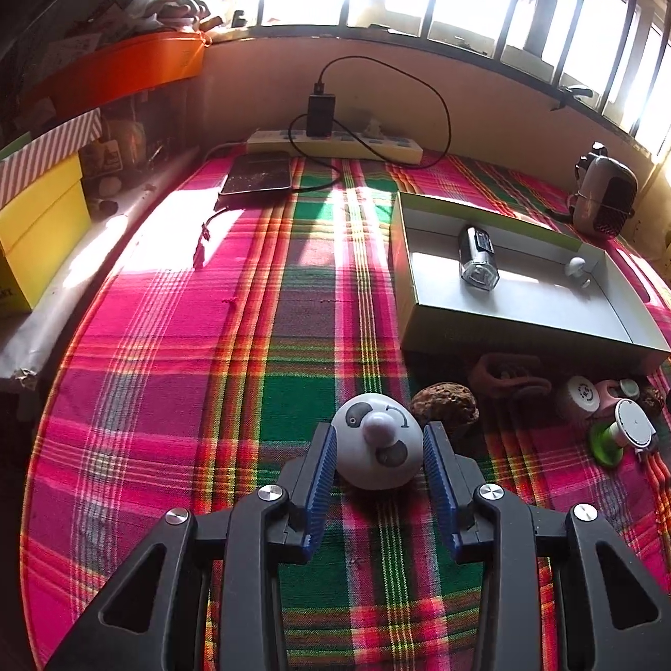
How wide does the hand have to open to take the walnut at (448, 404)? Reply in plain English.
My estimate is 2.7 cm.

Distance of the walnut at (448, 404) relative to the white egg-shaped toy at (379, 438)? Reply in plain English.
About 3.4 cm apart.

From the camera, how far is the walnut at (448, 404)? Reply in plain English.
The depth is 13.6 cm.

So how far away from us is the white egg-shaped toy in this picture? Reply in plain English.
Approximately 12.4 cm.

